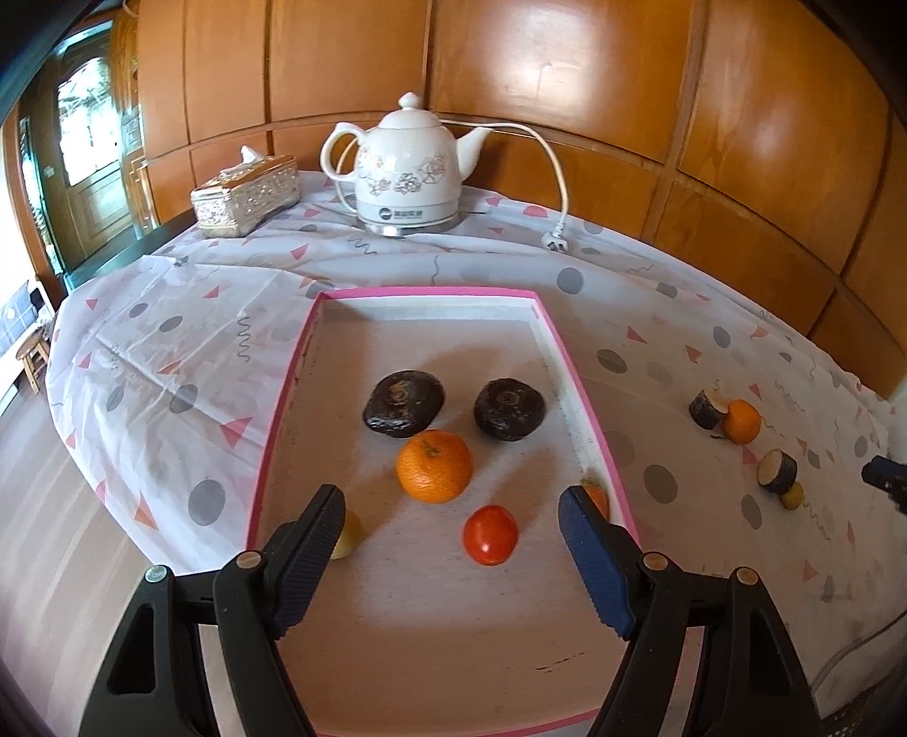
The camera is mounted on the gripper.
Q: Which has the narrower real-world width, the silver tissue box at (244,195) or the orange at (432,461)? Return JSON.
A: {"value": "orange"}
Q: quick depth q: does the pink-rimmed tray at (414,638) need to go farther from the cam or closer to the cam to get to the silver tissue box at (244,195)? Return JSON.
A: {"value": "farther"}
Q: Imagine someone sliding the orange at (432,461) over to the silver tissue box at (244,195). Right or left, in the image? Return JSON.
A: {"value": "left"}
Q: Which side of the image would the silver tissue box at (244,195) move toward on its way to the pink-rimmed tray at (414,638), the left or the right? Return JSON.
A: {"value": "right"}
Q: Is the silver tissue box at (244,195) closer to the camera than the orange at (432,461)? Answer closer if so, farther if not. Return JSON.
A: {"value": "farther"}
Q: Which way in the image, up or down, should the robot move the pink-rimmed tray at (414,638) to put it at the orange at (432,461)? Return JSON.
A: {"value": "up"}
Q: On screen, must the pink-rimmed tray at (414,638) move down or up to reach the silver tissue box at (244,195)? Return JSON.
A: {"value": "up"}
